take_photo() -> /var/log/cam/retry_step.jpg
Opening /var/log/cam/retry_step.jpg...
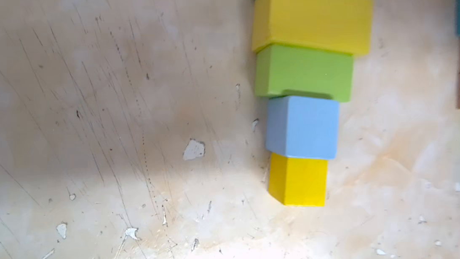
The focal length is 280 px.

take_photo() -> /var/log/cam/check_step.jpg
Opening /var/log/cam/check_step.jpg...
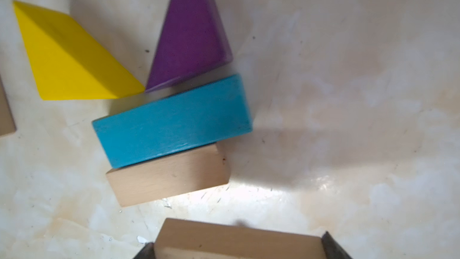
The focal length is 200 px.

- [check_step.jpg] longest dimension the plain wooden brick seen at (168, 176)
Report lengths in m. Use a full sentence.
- Taking its longest dimension, the plain wooden brick seen at (168, 176) measures about 0.077 m.
